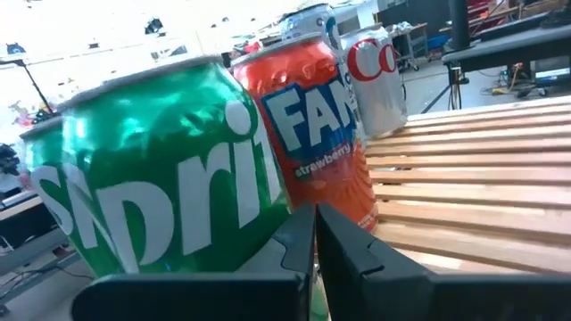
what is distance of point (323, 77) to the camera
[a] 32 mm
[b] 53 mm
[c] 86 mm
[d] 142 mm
d
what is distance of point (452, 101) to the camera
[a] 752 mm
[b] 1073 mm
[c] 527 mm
b
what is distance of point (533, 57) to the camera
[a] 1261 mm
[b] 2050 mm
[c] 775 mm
c
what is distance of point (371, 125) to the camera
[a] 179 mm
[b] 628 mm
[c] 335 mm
c
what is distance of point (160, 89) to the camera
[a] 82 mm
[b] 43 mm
a
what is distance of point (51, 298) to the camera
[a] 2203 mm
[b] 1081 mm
a
